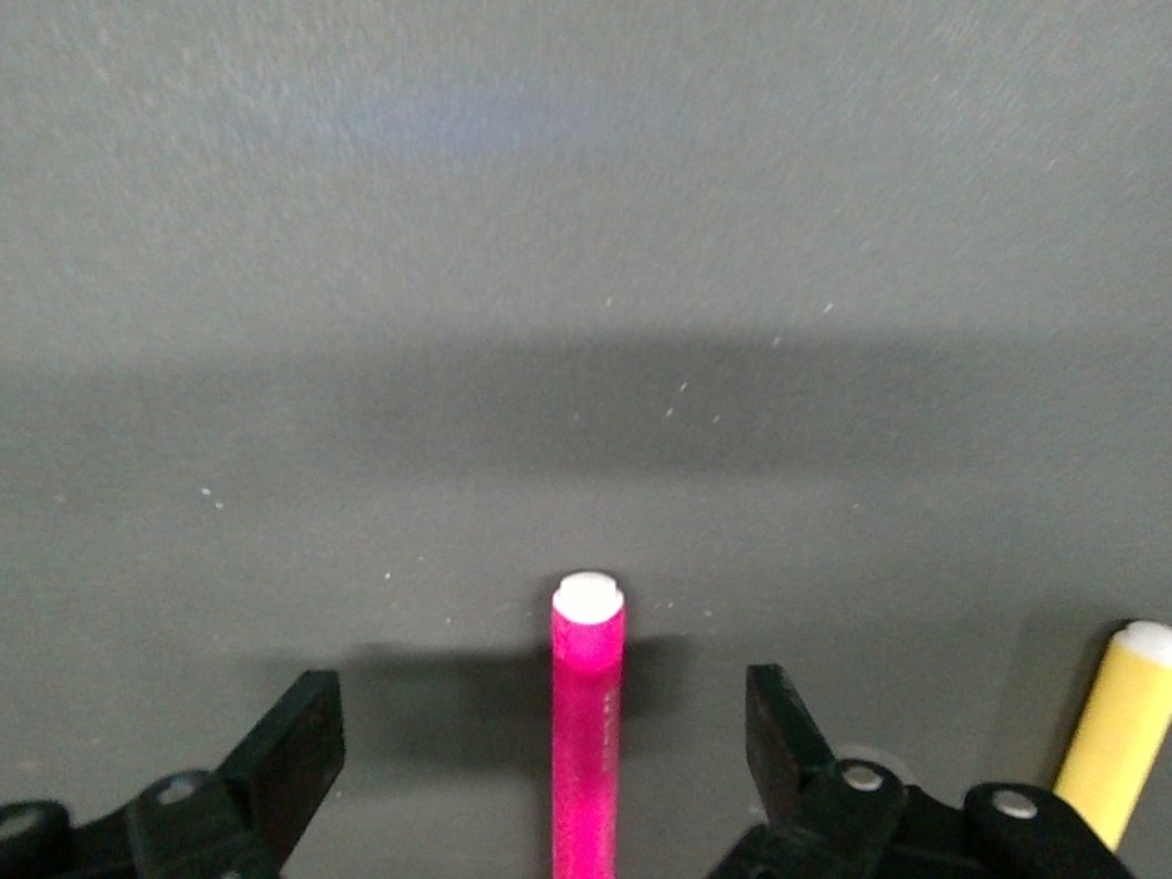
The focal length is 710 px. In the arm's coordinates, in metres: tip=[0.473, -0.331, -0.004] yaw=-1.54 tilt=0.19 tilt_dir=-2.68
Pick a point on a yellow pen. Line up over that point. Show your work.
Yellow pen: at (1121, 729)
Spot straight below the gripper: (547, 715)
Gap right in the image ≈ 0.136 m
Gap up in the image ≈ -0.008 m
Image right, in the arm's axes = (cos(yaw), sin(yaw)) = (cos(-1.54), sin(-1.54)) = (0.031, -1.000)
Image up, in the arm's axes = (-sin(yaw), cos(yaw)) = (1.000, 0.031)
Move = gap right × image right + gap up × image up = 0.136 × (0.031, -1.000) + (-0.008) × (1.000, 0.031) = (-0.004, -0.136) m
Target = tip + move = (0.473, -0.331) + (-0.004, -0.136) = (0.469, -0.467) m
Length of the move = √((-0.004)² + (-0.136)²) = 0.136 m
Lined up already (within 0.02 m)? 0.136 ≥ 0.02, so no
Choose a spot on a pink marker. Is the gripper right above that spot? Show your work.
Pink marker: at (586, 733)
Spot straight below the gripper: (547, 715)
Gap right in the image ≈ 0.009 m
Gap up in the image ≈ 0.001 m
Image right, in the arm's axes = (cos(yaw), sin(yaw)) = (cos(-1.54), sin(-1.54)) = (0.031, -1.000)
Image up, in the arm's axes = (-sin(yaw), cos(yaw)) = (1.000, 0.031)
Move = gap right × image right + gap up × image up = 0.009 × (0.031, -1.000) + 0.001 × (1.000, 0.031) = (0.001, -0.009) m
Target = tip + move = (0.473, -0.331) + (0.001, -0.009) = (0.474, -0.340) m
Length of the move = √(0.001² + (-0.009)²) = 0.009 m
Lined up (within 0.02 m)? 0.009 < 0.02, so yes
